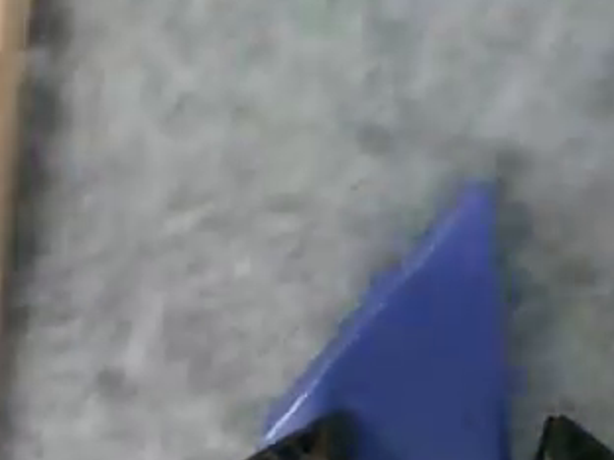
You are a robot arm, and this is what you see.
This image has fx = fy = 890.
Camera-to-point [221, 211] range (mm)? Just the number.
121
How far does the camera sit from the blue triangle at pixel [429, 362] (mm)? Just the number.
111
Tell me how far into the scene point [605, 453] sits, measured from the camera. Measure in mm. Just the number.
109
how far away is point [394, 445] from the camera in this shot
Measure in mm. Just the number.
115
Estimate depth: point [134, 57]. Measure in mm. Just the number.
117
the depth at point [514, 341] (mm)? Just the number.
123
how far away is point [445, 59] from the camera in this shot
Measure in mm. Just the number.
114
